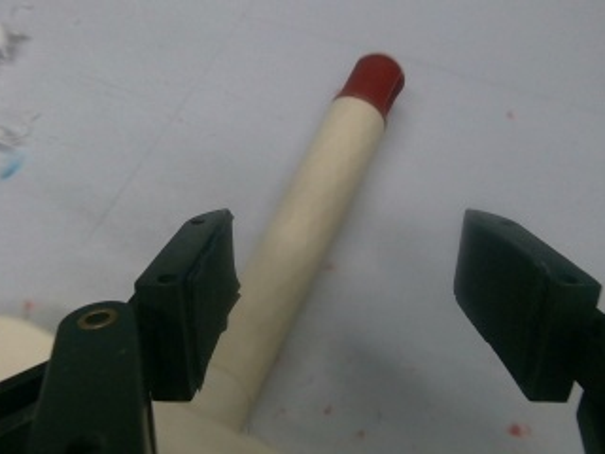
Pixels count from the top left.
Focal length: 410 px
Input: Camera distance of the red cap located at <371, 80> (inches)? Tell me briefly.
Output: Around 6.4 in.
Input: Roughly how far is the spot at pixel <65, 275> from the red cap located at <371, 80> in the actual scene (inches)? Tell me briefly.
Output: About 5.3 in.
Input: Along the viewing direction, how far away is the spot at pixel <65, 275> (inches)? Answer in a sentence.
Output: That's 5.7 in.
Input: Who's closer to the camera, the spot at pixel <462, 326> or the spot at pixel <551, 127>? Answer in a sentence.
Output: It looks like the spot at pixel <462, 326> is nearer.
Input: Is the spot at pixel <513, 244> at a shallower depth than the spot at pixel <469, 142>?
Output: yes
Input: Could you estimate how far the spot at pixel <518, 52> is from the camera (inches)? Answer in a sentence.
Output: The spot at pixel <518, 52> sits about 7.8 in away.
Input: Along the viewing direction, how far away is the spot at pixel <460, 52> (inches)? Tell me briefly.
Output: Close to 7.7 in.
